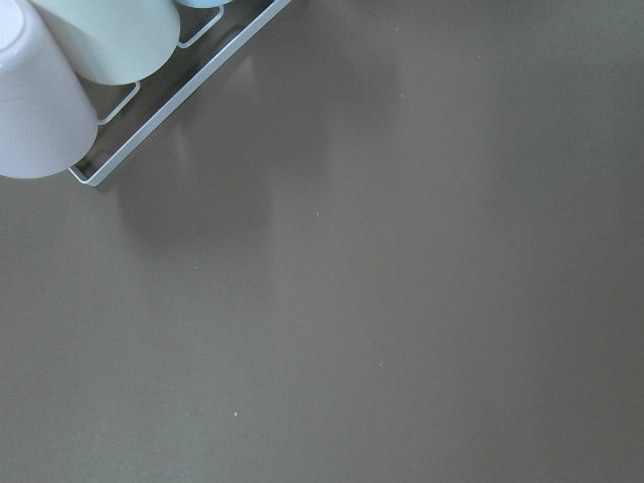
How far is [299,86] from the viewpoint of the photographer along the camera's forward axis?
37.0 cm

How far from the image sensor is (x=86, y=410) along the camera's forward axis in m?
0.373

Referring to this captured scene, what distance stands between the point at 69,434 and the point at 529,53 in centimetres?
46.8

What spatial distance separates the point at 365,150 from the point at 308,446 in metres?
0.232

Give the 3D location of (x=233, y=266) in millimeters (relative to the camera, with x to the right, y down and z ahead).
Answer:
(-70, 17, 369)

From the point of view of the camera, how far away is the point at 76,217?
0.379m

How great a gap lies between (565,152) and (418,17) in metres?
0.153

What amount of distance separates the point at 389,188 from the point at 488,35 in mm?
140

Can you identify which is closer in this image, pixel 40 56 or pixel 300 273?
pixel 40 56

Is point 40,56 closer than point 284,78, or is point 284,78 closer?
point 40,56

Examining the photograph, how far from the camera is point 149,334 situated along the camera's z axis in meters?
0.372

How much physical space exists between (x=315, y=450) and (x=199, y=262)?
0.171m

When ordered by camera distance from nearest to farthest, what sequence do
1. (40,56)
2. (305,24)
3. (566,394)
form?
(40,56)
(566,394)
(305,24)

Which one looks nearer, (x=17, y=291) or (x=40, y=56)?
(x=40, y=56)

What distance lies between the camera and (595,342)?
0.347 meters

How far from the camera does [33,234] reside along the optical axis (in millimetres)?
381

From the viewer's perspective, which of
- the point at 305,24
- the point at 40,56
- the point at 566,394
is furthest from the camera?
the point at 305,24

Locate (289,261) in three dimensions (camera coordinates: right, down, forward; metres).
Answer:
(-0.026, 0.013, 0.366)

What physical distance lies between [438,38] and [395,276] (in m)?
0.187

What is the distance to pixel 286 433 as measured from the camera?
36.1cm

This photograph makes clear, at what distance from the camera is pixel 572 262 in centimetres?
35.0

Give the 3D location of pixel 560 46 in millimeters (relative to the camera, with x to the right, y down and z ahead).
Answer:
(182, -151, 355)

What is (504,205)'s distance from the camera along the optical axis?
0.355 metres
